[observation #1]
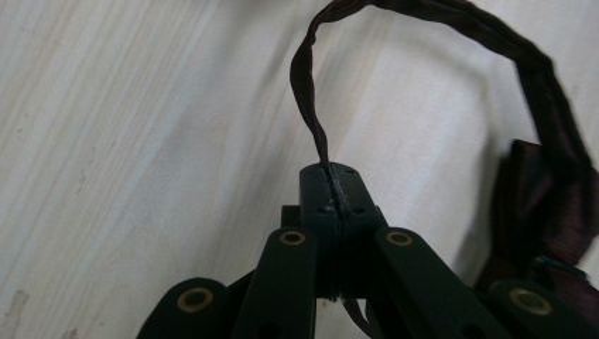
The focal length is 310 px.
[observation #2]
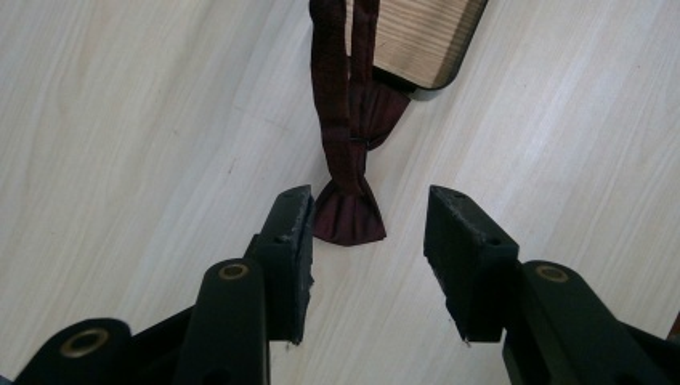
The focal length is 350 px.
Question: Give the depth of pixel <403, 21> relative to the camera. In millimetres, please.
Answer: 254

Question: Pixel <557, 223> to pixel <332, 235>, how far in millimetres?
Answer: 166

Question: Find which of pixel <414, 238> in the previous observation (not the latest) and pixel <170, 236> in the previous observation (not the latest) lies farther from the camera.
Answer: pixel <170, 236> in the previous observation (not the latest)

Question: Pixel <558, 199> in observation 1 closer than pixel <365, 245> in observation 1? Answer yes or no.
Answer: no

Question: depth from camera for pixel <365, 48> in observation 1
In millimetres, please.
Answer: 138

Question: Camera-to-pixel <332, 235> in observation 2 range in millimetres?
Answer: 247

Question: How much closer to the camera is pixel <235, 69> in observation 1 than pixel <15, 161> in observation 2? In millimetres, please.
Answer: 138

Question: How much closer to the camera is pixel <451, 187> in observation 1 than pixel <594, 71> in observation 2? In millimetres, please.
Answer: 117

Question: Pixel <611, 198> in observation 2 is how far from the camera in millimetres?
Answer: 254

